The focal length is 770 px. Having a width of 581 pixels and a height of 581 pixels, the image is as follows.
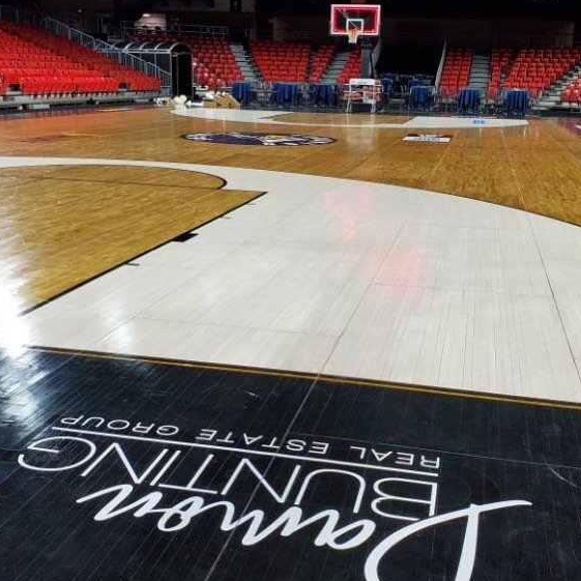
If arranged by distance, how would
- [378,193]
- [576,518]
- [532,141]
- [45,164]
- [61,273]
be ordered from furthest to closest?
[532,141] > [45,164] > [378,193] > [61,273] > [576,518]

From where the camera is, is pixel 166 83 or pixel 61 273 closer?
pixel 61 273

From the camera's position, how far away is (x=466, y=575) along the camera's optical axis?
2.03 metres

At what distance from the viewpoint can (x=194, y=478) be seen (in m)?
2.49

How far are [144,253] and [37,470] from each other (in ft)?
10.2

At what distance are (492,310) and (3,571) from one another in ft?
10.00

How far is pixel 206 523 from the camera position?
2249mm

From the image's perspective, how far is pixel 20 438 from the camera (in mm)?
2737

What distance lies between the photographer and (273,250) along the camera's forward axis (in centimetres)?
570

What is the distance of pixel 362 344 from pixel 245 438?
3.71 ft

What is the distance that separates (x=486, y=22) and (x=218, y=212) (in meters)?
31.5

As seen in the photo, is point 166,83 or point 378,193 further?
point 166,83

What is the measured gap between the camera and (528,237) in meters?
6.31

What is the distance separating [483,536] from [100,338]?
7.23ft

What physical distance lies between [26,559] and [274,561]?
0.67 metres

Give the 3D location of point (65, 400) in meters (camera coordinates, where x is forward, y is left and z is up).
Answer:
(3.06, 0.89, -0.43)

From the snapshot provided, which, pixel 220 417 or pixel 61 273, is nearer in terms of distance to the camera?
pixel 220 417

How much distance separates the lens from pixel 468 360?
3559mm

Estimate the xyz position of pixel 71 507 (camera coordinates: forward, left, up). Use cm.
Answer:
(232, 66, -65)

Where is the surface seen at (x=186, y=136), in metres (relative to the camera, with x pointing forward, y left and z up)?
(14.97, 2.01, 2.99)

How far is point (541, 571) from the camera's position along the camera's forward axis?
80.6 inches

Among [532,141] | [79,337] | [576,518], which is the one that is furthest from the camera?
[532,141]

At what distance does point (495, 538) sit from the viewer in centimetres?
220
